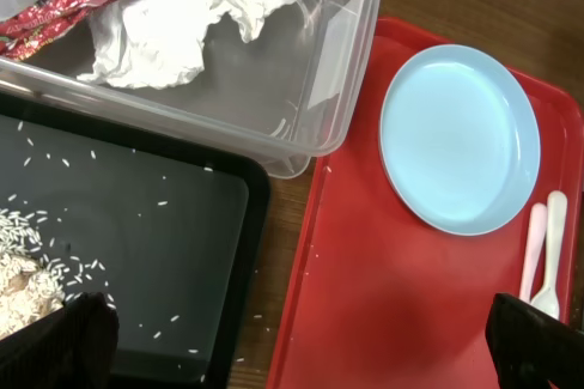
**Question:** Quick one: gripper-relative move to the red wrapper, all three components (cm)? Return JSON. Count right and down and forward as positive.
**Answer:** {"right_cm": -20.0, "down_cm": -4.1, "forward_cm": 20.8}

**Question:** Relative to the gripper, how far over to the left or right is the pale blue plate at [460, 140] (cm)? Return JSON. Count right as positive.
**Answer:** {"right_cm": 15.9}

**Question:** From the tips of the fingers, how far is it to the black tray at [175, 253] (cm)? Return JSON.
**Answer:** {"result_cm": 23.1}

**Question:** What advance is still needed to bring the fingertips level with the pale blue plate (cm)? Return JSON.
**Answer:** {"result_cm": 29.6}

